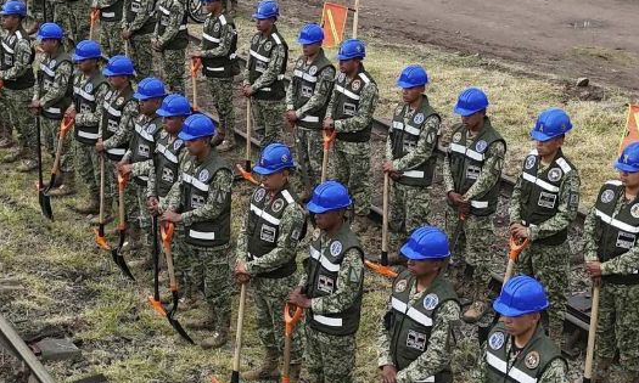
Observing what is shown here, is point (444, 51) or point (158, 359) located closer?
point (158, 359)

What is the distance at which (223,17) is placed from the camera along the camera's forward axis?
39.8 feet

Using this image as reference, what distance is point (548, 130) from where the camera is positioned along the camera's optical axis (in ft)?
26.0

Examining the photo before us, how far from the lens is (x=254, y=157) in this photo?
39.7 feet

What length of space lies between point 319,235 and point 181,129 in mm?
1788

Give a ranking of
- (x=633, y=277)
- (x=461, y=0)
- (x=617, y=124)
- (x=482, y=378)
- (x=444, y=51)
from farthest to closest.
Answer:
(x=461, y=0)
(x=444, y=51)
(x=617, y=124)
(x=633, y=277)
(x=482, y=378)

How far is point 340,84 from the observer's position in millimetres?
10171

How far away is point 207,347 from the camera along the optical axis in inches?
337

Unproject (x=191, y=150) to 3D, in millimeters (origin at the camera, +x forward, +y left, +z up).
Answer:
(8214, 951, 308)

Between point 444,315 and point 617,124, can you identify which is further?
point 617,124

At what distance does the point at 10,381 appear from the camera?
309 inches

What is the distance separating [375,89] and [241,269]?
292cm

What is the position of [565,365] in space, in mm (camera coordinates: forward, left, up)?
(5753, -1243, -876)

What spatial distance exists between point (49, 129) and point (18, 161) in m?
0.93

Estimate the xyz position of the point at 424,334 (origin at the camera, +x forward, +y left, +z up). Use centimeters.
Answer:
(637, -59, -81)

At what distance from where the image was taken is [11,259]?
32.1 feet

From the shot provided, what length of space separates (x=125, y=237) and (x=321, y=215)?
3839 millimetres

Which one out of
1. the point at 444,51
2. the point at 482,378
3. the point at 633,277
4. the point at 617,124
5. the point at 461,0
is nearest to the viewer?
the point at 482,378

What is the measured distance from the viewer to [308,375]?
7678 millimetres

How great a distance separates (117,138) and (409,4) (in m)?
9.89

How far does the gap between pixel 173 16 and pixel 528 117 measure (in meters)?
4.29

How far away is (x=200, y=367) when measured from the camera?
8.25 metres
